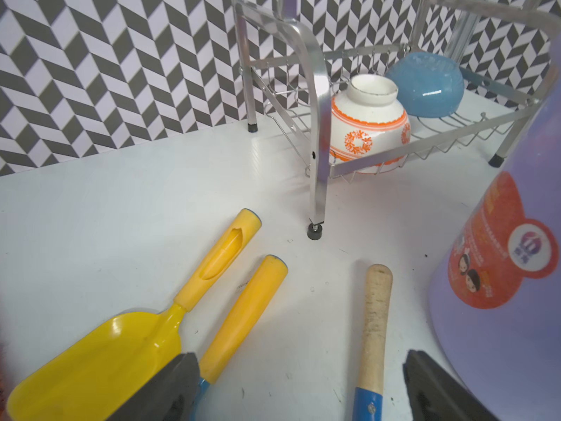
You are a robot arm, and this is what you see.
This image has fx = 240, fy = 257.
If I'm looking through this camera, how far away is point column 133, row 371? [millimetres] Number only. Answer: 163
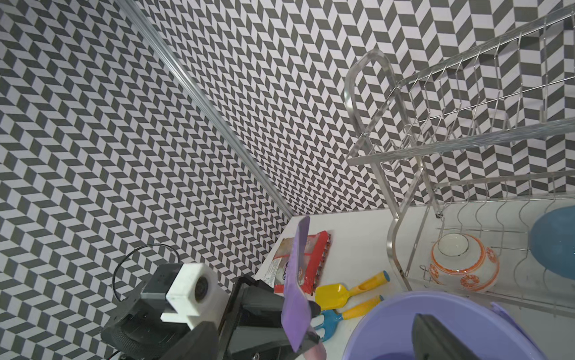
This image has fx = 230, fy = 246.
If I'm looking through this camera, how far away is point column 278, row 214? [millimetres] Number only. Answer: 1006
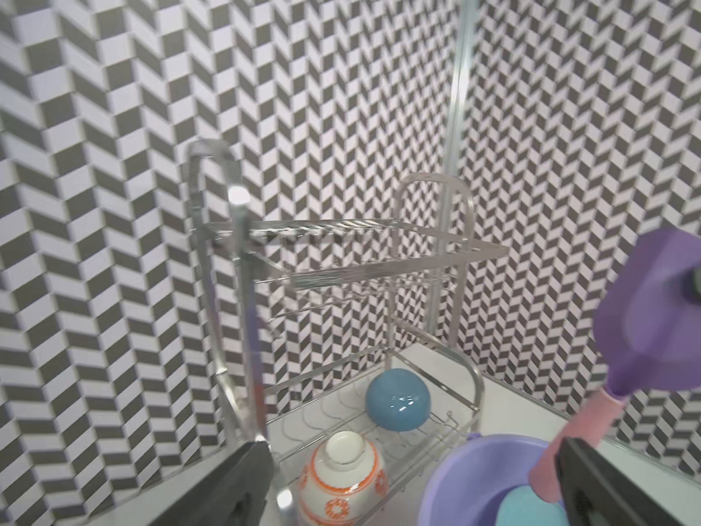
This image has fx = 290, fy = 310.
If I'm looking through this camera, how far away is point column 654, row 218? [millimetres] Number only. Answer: 444
